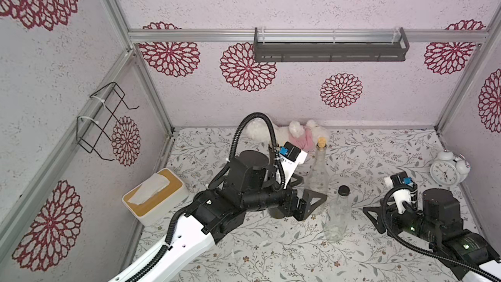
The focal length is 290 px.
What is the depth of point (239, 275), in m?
0.850
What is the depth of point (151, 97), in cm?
111.5
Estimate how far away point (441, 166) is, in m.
1.013
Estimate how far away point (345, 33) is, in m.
0.944
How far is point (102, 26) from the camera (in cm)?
85.1
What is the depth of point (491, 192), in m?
0.980
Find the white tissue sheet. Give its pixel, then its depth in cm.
(153, 184), 98.9 cm
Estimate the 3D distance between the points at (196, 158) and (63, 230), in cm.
49.7
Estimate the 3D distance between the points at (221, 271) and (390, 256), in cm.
51.9
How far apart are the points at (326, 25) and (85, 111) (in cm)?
75.1
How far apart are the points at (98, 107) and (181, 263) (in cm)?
56.4
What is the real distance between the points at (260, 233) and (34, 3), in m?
0.805
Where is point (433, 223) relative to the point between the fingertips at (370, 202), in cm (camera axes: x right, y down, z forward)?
7.8, 1.2, -18.3
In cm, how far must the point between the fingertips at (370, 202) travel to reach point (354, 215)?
22.4
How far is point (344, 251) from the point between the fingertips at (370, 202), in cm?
22.7
